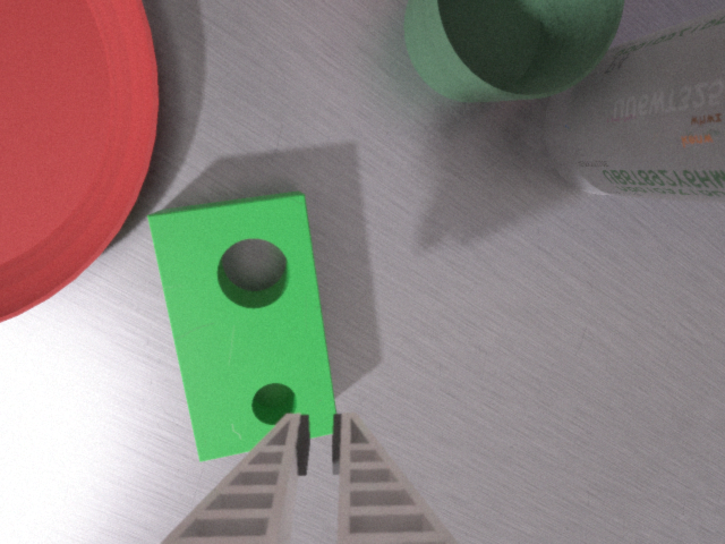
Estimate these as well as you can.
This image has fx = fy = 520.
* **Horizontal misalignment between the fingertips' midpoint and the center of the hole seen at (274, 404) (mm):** 16
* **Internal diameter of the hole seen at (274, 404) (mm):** 16
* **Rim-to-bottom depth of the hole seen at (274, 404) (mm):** 14
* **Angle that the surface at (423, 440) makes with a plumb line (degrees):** 90
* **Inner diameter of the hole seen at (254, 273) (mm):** 24
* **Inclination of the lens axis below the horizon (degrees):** 74
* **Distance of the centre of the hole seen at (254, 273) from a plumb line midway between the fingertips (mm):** 40
